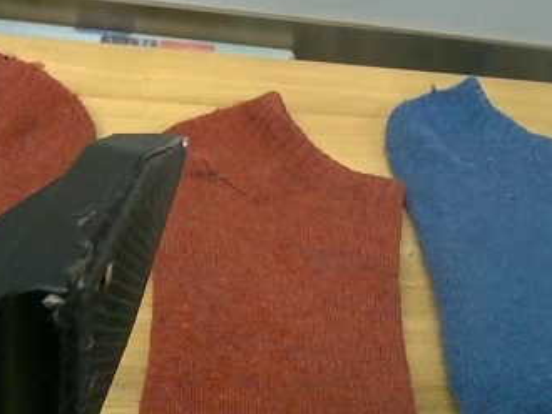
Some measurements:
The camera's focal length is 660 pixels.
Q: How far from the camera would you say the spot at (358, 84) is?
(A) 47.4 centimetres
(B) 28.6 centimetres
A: B
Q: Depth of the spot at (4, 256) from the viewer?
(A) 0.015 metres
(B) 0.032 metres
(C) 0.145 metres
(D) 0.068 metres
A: D
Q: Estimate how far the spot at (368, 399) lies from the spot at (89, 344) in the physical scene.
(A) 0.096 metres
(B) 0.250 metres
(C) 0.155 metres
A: C
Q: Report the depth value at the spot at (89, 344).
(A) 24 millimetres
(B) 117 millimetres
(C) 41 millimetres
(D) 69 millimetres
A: D
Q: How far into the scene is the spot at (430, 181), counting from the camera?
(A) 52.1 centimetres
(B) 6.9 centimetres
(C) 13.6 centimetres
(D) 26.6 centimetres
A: D
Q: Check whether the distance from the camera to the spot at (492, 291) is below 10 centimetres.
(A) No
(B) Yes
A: A
